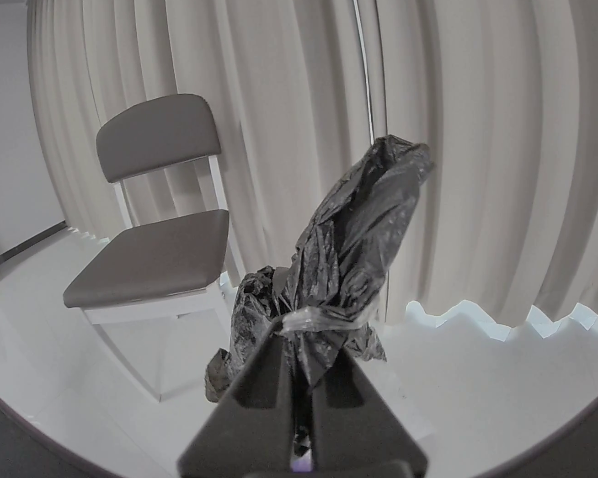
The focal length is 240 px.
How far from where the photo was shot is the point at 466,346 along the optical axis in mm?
621

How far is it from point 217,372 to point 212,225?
1.702 feet

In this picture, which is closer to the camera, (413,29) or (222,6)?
(413,29)

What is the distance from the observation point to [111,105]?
32.72 inches

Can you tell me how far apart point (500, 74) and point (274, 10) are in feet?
1.877

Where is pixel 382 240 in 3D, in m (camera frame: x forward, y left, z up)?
(0.067, -0.024, -0.001)

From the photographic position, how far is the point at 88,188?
137.0 cm

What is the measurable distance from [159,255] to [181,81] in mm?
572

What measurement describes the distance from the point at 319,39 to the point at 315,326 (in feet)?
2.051

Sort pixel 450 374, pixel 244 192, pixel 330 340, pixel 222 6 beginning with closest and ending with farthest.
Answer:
pixel 330 340, pixel 222 6, pixel 450 374, pixel 244 192

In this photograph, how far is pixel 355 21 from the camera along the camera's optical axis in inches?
14.28

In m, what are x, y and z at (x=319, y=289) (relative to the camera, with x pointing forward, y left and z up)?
(0.076, -0.007, -0.016)

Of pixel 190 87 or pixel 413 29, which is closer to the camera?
pixel 413 29

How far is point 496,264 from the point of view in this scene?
572 mm

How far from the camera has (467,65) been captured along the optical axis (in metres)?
0.350

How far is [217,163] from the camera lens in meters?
0.677

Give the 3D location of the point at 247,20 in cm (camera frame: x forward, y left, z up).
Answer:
(46.2, 14.3, 57.9)

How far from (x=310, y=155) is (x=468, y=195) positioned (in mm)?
417

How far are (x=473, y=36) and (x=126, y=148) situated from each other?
3.131 ft

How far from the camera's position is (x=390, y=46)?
0.366 metres

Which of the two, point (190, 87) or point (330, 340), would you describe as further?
point (190, 87)

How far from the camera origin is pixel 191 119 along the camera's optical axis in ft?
1.937

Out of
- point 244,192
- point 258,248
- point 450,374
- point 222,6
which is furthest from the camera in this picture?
point 258,248
